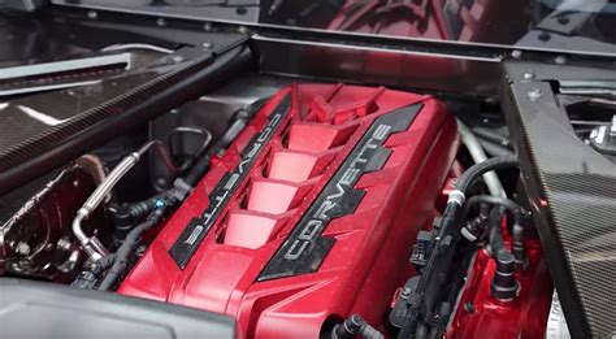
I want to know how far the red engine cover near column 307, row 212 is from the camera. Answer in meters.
1.68 metres.

